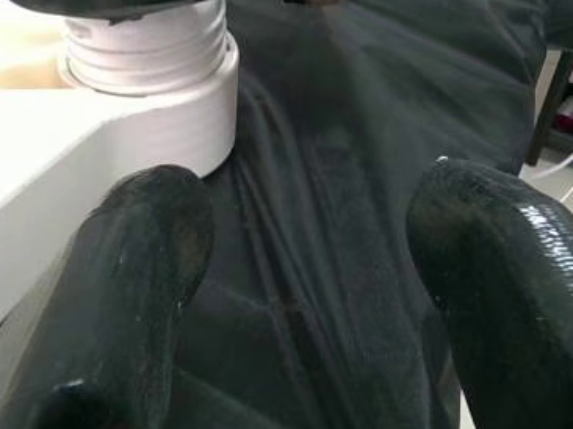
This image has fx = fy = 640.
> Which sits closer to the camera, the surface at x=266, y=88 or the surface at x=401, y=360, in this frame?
Of the surface at x=266, y=88 and the surface at x=401, y=360, the lower depth value goes to the surface at x=401, y=360.
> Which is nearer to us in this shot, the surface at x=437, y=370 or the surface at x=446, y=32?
In the comparison between the surface at x=437, y=370 and the surface at x=446, y=32, the closer to the camera is the surface at x=437, y=370.
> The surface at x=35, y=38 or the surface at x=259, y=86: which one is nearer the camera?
Comparing how far the surface at x=35, y=38 and the surface at x=259, y=86 are from the camera, the nearer is the surface at x=35, y=38.
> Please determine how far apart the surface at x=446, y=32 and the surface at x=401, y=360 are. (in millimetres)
The 3D distance between the surface at x=446, y=32 and the surface at x=401, y=360 comes to 168 mm.
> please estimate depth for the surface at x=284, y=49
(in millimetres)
By my estimate, the surface at x=284, y=49 is 250 mm from the camera.
